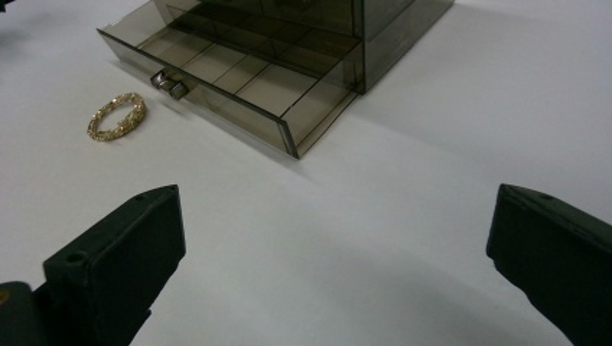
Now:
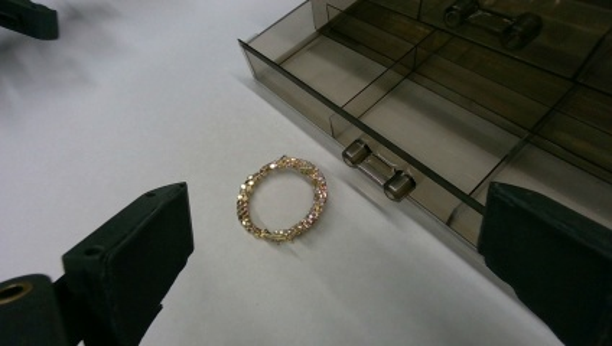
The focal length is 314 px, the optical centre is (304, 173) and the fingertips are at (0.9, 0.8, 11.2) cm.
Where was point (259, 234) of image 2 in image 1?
[98, 137]
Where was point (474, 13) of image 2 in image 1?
out of view
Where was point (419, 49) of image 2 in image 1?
[219, 23]
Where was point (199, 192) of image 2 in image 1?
[67, 126]
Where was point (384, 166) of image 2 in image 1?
[173, 82]
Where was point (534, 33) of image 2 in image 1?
out of view
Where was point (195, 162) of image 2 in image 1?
[67, 111]
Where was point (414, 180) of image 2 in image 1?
[187, 86]
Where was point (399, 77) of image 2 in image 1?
[206, 41]
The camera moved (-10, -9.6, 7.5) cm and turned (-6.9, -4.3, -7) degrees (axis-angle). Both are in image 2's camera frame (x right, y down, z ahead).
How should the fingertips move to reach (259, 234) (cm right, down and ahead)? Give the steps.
Same point in image 1: (98, 137)
Lens distortion: small
Without the rotation = (98, 137) rotated by (6.9, 4.3, 7) degrees = (133, 77)
Disparity in y = 77 - 234 = -157 px
Pixels from centre = 77 - 173 = -96 px
Depth = (focal length × move down - pixels from centre × move ahead) / disparity = (314 × (-9.6) - (-96) × 7.5) / (-157) = (-3014.4 - (-720)) / (-157) = -2294.4 / (-157) = 14.6 cm
Right of the camera = (x - centre x) × depth / focal length = (259 - 304) × 14.6 / 314 = -2.1 cm
Down from the camera = (y - centre y) × depth / focal length = (234 - 173) × 14.6 / 314 = 2.8 cm
Offset = (right, down, depth) - fingertips = (-2.1, 2.8, 14.6) - (0.9, 0.8, 11.2) = (-3.0, 2.0, 3.4) cm
Would closing now pinch that exact spot? no
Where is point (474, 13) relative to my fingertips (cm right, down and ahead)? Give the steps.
Same point in image 1: out of view, so can't triangulate
Depth ≈ 12.5 cm
Right of the camera = (x - centre x) × depth / focal length = (474 - 304) × 12.5 / 314 = 6.8 cm
Down from the camera = (y - centre y) × depth / focal length = (13 - 173) × 12.5 / 314 = -6.4 cm
Offset = (right, down, depth) - fingertips = (6.8, -6.4, 12.5) - (0.9, 0.8, 11.2) = (5.9, -7.2, 1.3) cm
Would closing now pinch that exact spot? no
